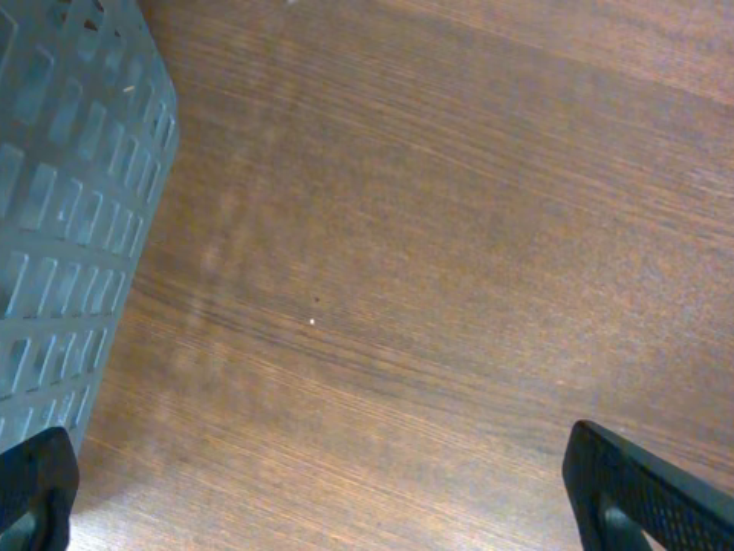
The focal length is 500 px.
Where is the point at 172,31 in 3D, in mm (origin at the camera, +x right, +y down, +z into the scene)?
(-151, -189, 371)

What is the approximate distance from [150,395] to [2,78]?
239mm

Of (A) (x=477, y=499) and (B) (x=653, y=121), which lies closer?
(A) (x=477, y=499)

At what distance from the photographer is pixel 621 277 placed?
1.183 ft

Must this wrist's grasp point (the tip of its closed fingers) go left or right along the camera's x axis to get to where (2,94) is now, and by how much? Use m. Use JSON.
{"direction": "left", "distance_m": 0.118}

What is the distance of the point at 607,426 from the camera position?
13.74 inches

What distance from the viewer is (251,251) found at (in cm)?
35.4

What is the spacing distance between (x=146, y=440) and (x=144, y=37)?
261 millimetres

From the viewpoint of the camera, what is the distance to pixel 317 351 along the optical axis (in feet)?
1.142

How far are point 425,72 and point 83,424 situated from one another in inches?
13.89

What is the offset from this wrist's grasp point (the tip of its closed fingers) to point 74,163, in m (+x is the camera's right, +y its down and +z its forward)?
(-0.129, -0.087, 0.127)

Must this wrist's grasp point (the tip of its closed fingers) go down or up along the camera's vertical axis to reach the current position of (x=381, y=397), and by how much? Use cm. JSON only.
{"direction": "down", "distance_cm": 5.0}

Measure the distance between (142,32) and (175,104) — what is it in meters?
0.078

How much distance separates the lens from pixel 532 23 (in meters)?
0.380

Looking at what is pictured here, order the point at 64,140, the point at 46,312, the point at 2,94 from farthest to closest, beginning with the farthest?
the point at 46,312 → the point at 64,140 → the point at 2,94

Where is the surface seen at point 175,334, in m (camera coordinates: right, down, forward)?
(-0.138, 0.042, 0.346)

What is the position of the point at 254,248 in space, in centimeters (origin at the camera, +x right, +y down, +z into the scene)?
(-8.2, -1.9, 35.5)

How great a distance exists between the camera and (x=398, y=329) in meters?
0.352

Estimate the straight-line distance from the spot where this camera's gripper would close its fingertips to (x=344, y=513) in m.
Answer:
0.274

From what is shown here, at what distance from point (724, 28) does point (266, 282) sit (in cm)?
38.2

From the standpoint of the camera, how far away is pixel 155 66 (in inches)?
11.38

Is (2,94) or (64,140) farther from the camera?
(64,140)

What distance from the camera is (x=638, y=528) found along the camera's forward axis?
0.080m

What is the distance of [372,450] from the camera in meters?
0.342

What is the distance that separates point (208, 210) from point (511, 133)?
22.8 centimetres

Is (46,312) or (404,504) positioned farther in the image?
(404,504)

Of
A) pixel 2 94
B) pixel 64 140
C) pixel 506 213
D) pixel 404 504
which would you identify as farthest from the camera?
pixel 506 213
